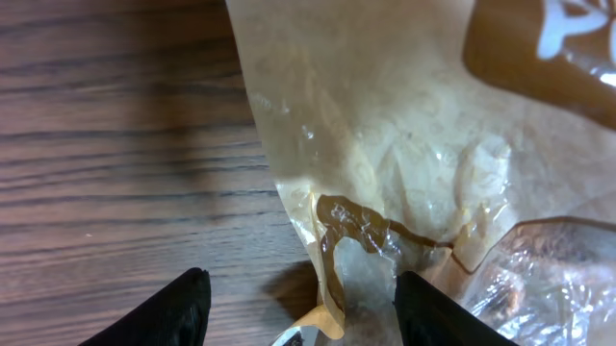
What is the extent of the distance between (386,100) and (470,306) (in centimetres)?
8.3

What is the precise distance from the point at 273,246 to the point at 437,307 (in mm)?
63

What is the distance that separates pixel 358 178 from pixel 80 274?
104 millimetres

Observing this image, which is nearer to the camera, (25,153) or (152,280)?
(25,153)

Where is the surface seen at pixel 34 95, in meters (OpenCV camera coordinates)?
(-0.071, -0.020, 0.081)

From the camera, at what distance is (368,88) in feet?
0.284

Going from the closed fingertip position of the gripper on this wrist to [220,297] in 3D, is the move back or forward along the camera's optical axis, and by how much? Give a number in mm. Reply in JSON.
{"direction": "forward", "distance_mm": 31}

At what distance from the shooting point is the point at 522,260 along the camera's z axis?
11.3cm

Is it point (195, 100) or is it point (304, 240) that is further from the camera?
point (304, 240)

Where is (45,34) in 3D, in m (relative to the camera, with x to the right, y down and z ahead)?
(-0.063, -0.033, 0.075)

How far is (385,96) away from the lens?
3.43 inches

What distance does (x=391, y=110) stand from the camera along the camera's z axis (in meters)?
0.088

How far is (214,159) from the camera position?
0.097 m

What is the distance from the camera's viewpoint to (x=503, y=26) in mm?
81

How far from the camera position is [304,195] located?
0.102m

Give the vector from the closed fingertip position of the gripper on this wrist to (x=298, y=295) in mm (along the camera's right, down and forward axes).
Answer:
(-3, 17, 36)

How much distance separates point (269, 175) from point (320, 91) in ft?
0.105

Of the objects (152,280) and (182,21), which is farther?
(152,280)

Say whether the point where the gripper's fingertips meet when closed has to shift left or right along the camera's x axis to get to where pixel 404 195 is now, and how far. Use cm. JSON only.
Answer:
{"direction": "right", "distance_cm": 3.1}

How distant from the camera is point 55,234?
0.333 ft

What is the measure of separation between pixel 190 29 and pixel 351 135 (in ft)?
0.168

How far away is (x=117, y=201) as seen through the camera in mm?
99

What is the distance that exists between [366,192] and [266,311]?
2.91 inches

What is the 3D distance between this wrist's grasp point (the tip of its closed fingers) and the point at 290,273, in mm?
31

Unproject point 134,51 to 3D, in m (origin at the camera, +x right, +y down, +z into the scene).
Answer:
(-0.044, -0.031, 0.079)
